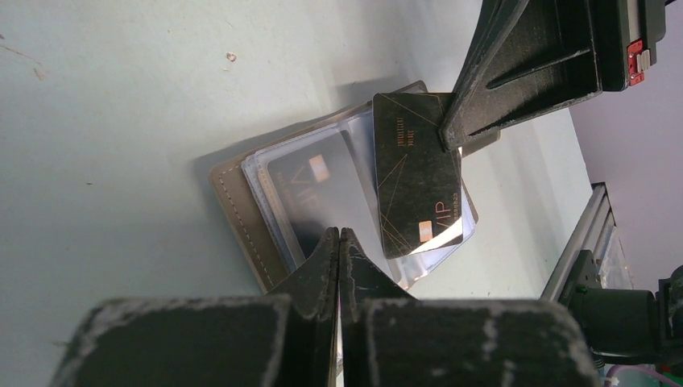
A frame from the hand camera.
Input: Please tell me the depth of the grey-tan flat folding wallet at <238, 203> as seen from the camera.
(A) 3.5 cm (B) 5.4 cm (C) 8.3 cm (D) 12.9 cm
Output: D
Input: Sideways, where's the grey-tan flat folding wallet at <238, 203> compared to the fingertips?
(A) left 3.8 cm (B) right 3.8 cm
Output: A
